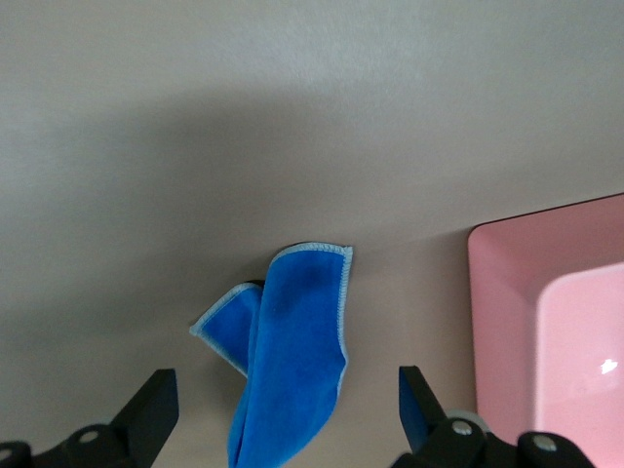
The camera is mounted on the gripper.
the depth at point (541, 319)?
Approximately 198 millimetres

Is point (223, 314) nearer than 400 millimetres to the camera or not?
Yep

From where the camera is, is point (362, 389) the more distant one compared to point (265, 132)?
Yep

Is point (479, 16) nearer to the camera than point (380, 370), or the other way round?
Point (479, 16)

